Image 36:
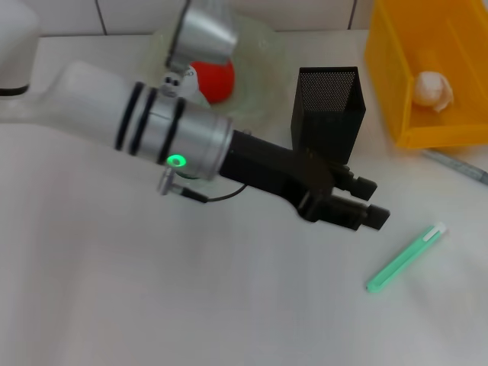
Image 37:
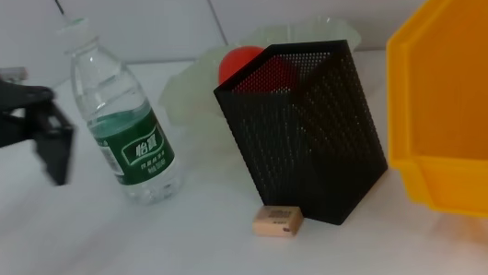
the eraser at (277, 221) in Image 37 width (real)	2.3 cm
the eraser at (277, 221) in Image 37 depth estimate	40.3 cm
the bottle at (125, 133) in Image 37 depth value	48.5 cm
